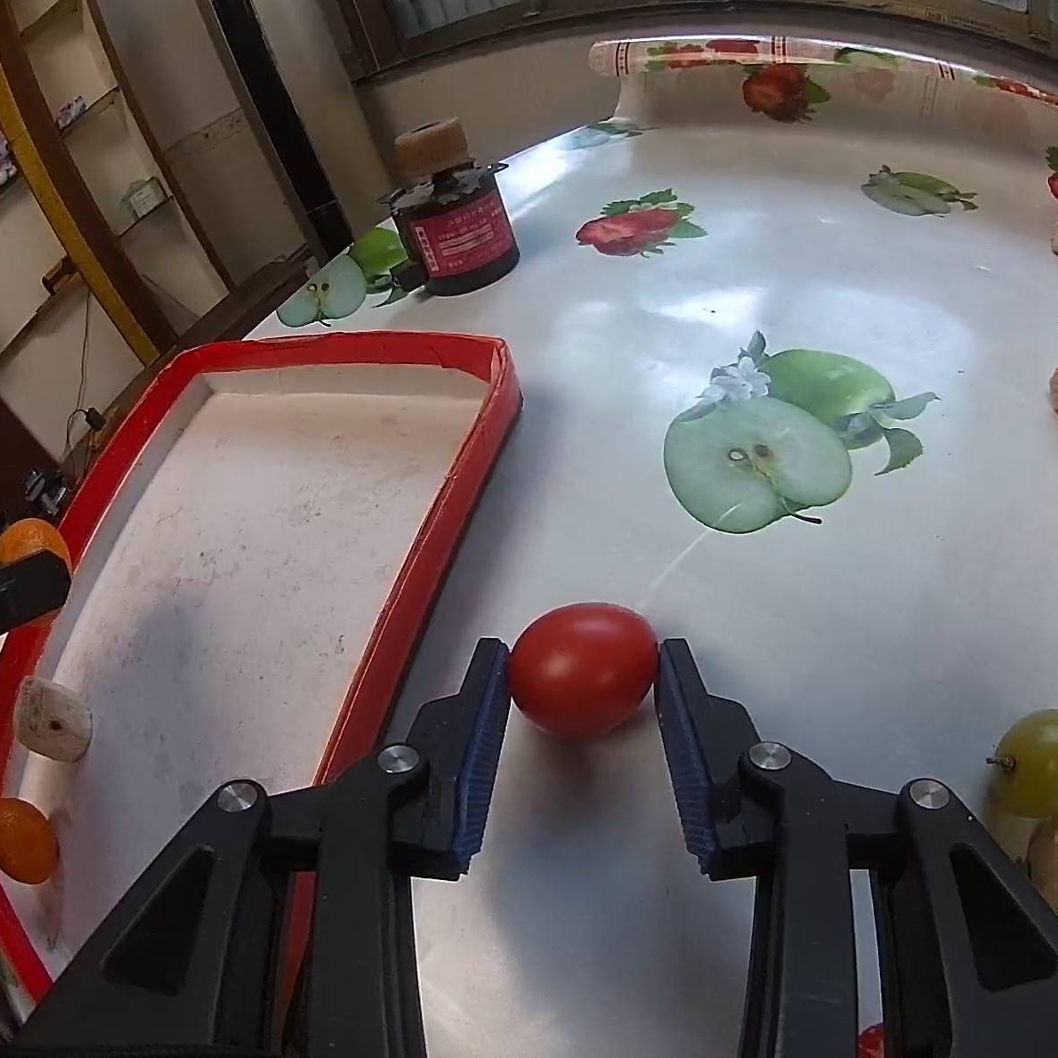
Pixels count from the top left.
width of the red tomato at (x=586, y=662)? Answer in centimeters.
2.9 centimeters

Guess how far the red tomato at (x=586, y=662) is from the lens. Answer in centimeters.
10.7 centimeters

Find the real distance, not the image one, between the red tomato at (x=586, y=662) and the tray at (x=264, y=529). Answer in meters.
0.143 meters

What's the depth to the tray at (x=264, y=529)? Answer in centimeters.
18.2 centimeters

